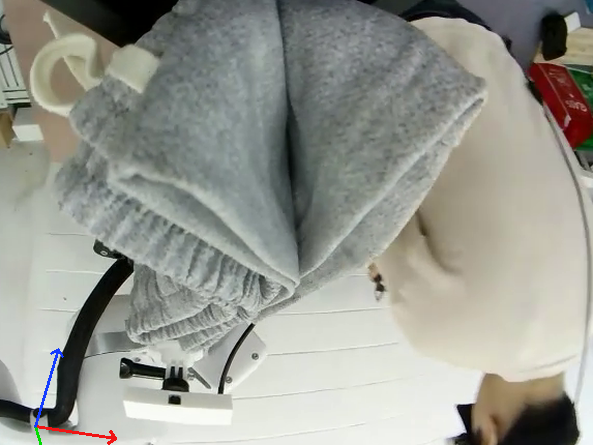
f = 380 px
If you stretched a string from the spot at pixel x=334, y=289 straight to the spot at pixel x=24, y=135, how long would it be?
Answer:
1.69 metres
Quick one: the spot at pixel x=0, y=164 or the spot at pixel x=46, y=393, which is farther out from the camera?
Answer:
The spot at pixel x=0, y=164
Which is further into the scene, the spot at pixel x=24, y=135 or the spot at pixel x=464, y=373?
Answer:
The spot at pixel x=464, y=373
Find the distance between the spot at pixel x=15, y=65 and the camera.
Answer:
0.62 metres
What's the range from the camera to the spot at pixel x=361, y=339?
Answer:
1.77 metres
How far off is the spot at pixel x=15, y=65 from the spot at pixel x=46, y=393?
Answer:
1.31 metres
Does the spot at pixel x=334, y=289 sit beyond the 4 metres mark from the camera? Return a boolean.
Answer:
False
